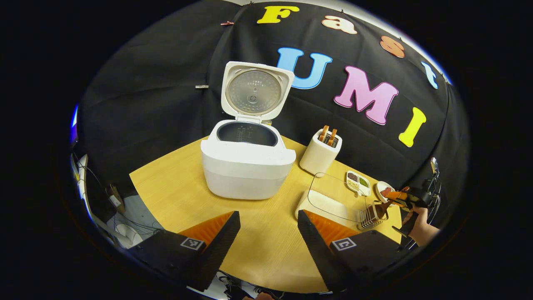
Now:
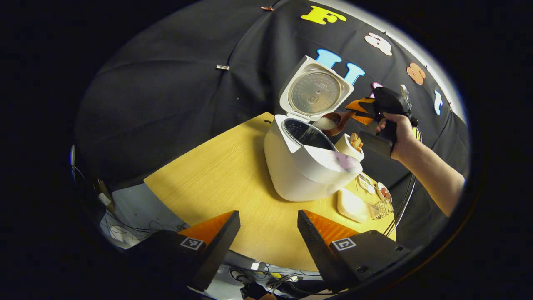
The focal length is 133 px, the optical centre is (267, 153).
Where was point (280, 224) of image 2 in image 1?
[206, 216]
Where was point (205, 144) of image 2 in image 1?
[174, 152]
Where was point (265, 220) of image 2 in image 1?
[194, 209]
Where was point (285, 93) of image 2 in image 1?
[223, 98]
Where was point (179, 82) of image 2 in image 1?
[166, 105]
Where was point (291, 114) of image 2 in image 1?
[239, 117]
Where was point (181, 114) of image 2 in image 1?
[174, 131]
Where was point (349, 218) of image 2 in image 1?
hidden
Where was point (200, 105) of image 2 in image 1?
[189, 122]
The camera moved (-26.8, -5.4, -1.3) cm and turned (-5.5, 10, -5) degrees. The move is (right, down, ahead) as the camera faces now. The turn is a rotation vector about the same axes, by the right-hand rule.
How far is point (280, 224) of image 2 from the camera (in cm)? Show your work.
Same point in image 1: (206, 216)
Lens distortion: too large to triangulate
Depth by eye: about 29.4 cm
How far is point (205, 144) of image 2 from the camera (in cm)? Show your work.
Same point in image 1: (174, 152)
Lens distortion: too large to triangulate
Depth by eye: about 41.1 cm
